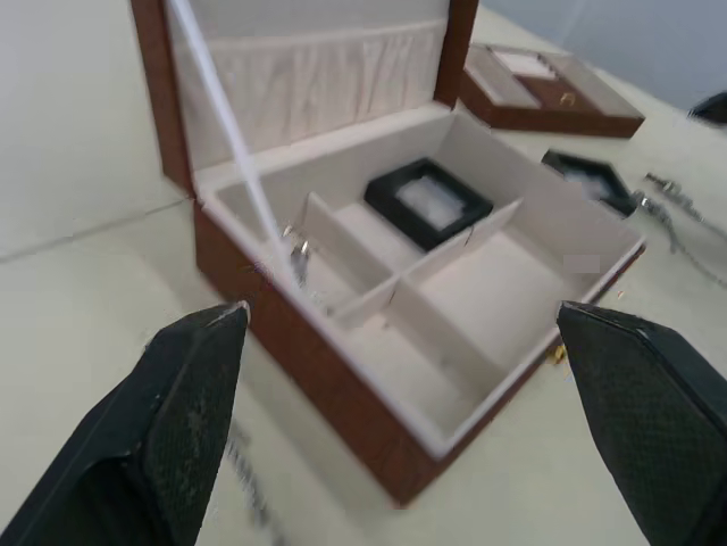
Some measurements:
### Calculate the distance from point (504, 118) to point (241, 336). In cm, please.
approximately 44.2 centimetres

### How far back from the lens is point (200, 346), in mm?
approximately 73 millimetres

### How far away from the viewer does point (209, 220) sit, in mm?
approximately 220 millimetres

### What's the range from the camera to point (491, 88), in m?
approximately 0.477 metres

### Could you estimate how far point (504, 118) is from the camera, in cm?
approximately 46.8 centimetres

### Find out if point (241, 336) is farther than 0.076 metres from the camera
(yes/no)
yes

